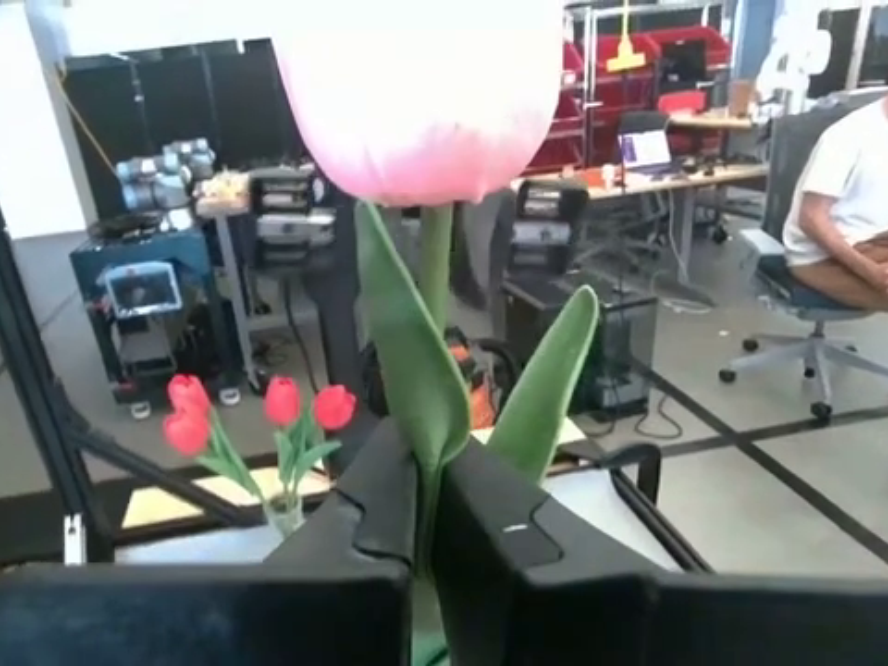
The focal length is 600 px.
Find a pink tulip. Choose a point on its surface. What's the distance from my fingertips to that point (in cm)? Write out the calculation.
Where the fingertips would meet: pixel (426, 437), depth ≈ 10.9 cm
Pink tulip: pixel (422, 76), depth ≈ 8.2 cm
Forward = object depth - fingertip depth = 8.2 - 10.9 = -2.7 cm
Right of the fingertips ≈ -0.3 cm
Down from the fingertips ≈ -5.4 cm
Distance = sqrt(forward^2 + right^2 + down^2) = sqrt((-2.7)^2 + (-0.3)^2 + (-5.4)^2) = 6.0 cm
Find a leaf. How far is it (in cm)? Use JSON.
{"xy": [524, 435], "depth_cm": 11.0}
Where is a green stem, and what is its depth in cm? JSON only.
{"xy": [437, 213], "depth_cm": 9.8}
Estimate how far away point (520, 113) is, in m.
0.087
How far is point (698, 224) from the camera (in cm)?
414.8
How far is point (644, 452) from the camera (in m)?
0.870
